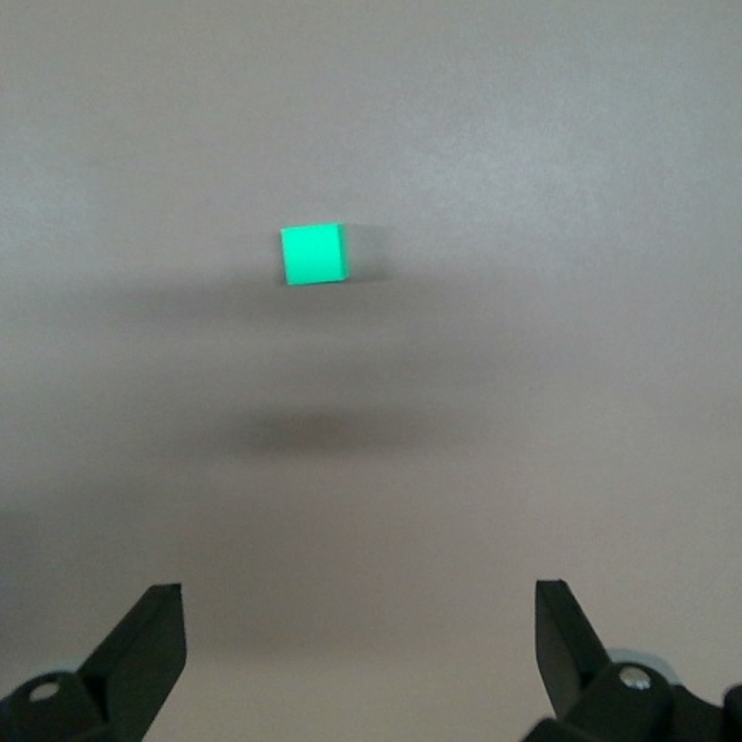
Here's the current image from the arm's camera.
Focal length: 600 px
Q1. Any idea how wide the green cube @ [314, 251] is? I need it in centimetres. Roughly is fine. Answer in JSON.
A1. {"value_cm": 4}

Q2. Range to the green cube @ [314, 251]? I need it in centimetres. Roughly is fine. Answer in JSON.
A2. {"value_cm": 37}

